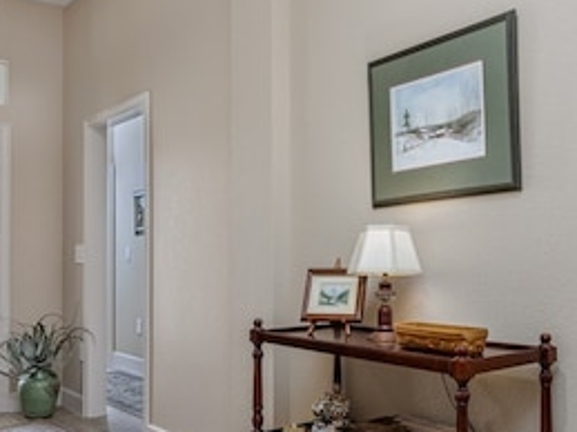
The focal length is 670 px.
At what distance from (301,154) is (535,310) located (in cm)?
129

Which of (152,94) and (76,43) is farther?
(76,43)

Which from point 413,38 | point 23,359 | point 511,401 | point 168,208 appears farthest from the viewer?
point 23,359

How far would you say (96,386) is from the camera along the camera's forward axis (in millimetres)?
4683

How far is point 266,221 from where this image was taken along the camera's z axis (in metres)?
2.85

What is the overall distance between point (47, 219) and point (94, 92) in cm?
105

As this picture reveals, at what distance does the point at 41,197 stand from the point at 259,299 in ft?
9.38

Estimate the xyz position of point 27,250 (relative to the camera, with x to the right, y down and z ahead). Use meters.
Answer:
(-1.87, 0.26, 5.04)

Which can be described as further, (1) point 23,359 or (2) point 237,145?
(1) point 23,359

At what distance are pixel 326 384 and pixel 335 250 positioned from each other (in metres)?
0.56

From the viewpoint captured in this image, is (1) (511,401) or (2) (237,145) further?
(2) (237,145)

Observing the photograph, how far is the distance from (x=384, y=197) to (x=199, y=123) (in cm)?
149

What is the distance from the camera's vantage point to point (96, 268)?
480cm

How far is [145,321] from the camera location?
400cm

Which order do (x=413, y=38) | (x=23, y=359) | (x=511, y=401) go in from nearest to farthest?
(x=511, y=401) < (x=413, y=38) < (x=23, y=359)

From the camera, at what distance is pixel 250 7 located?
9.92ft

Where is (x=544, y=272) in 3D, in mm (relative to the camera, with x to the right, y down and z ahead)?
(737, 164, 1839)

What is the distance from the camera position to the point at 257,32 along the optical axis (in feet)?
9.73

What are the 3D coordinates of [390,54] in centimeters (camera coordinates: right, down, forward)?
(37, -57, 236)

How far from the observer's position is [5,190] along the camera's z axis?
495 cm

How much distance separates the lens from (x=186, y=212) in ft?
12.0

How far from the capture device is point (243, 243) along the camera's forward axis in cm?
299

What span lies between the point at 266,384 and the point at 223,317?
0.59 metres
